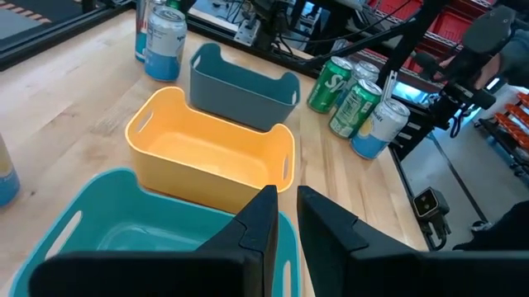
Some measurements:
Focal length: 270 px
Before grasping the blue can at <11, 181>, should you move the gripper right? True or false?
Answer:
false
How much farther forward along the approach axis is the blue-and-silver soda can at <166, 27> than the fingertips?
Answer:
15.7 in
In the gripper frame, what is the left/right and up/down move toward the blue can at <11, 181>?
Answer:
left 10.6 in, then down 2.6 in
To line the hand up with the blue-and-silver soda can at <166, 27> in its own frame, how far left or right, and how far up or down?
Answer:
left 7.2 in, then up 3.9 in
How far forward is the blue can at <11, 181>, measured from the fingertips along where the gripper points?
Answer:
5.7 in
